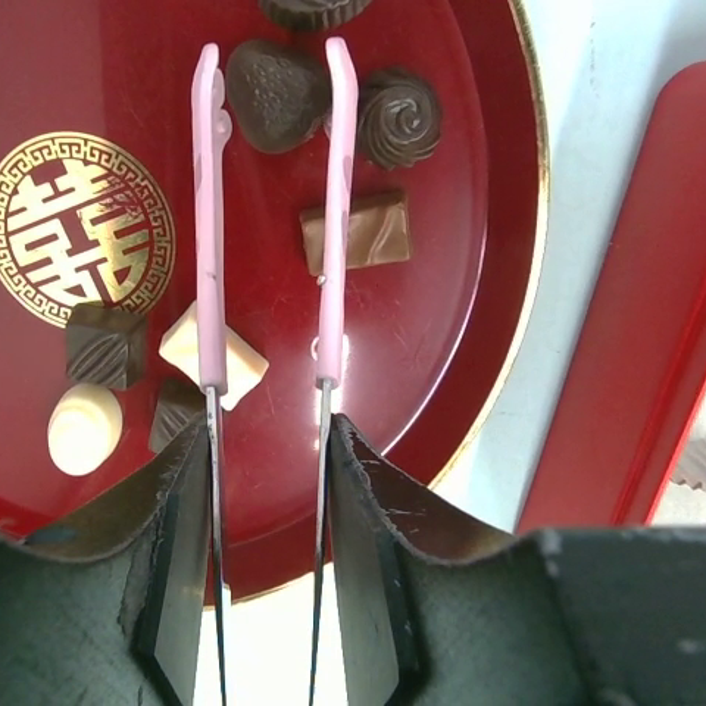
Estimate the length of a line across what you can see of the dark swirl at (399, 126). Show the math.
Real size ≈ 2.8 cm
Edges: (399, 69), (399, 166)
Size in the image = 166 - 69 = 97 px
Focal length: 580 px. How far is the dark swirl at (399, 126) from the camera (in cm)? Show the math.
Distance = focal length * real size / size in the image = 580 * 2.8 / 97 = 16.7 cm
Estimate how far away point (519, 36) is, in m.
0.149
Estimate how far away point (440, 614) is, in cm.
5.2
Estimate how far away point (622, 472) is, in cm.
16.7
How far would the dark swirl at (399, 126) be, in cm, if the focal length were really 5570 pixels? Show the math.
Distance = focal length * real size / size in the image = 5570 * 2.8 / 97 = 160.8 cm
